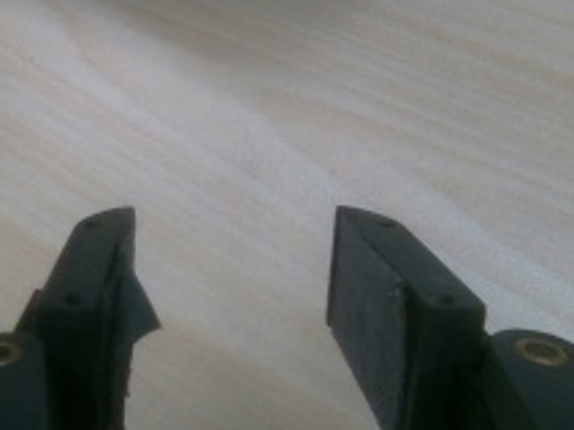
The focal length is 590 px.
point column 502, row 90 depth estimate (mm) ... 159
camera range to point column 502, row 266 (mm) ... 150
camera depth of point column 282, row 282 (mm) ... 151
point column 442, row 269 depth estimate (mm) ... 84
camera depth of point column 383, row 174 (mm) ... 156
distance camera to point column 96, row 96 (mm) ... 165
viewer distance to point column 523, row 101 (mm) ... 158
